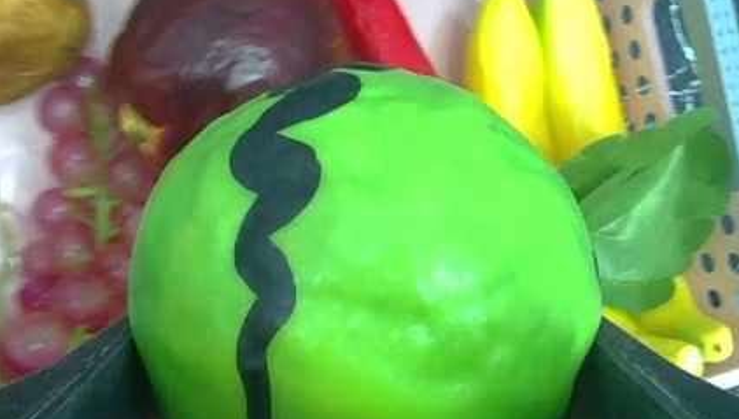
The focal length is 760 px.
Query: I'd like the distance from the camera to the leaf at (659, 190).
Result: 26.1cm
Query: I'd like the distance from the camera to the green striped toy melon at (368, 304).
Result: 9.8cm
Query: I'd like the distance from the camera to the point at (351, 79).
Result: 12.0cm
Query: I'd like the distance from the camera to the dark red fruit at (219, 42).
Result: 24.1cm
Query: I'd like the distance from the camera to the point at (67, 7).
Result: 25.2cm
